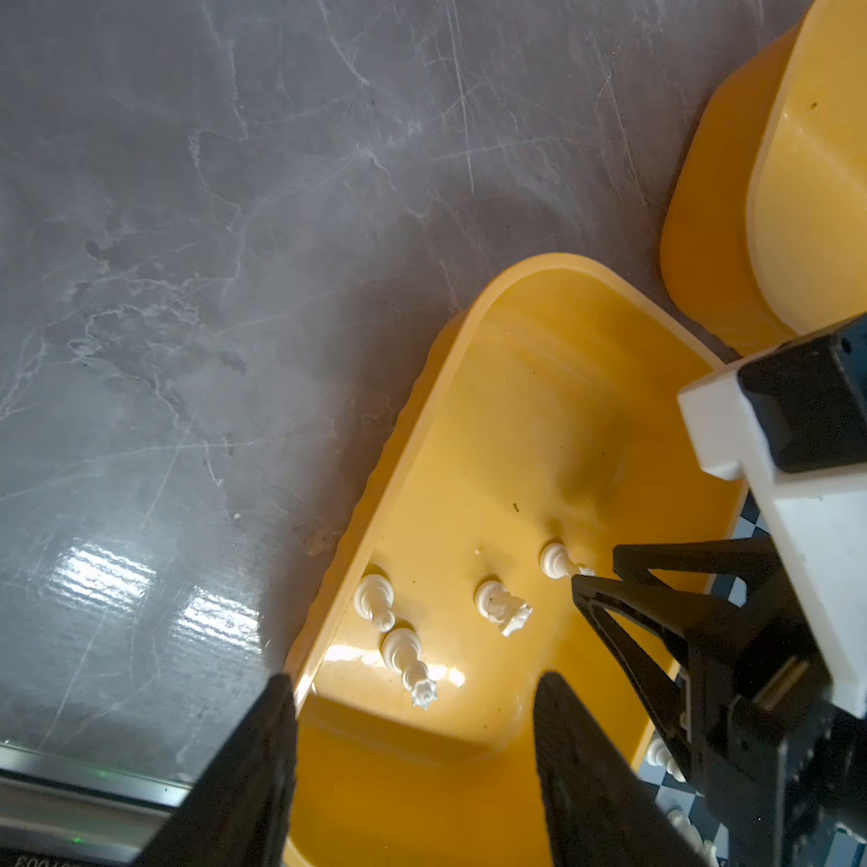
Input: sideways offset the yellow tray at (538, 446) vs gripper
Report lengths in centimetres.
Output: 6.7 centimetres right
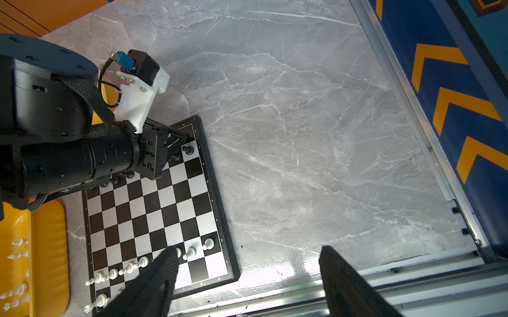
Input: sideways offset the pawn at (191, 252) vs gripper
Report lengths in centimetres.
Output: 9.2 centimetres left
